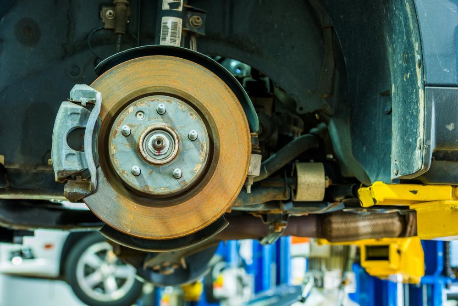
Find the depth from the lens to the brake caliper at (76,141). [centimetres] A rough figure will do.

132 centimetres

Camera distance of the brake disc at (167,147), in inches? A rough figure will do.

53 inches

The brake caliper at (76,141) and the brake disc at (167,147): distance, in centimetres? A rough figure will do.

15 centimetres

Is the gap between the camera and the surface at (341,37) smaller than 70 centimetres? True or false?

False

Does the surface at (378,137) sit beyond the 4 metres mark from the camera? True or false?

False

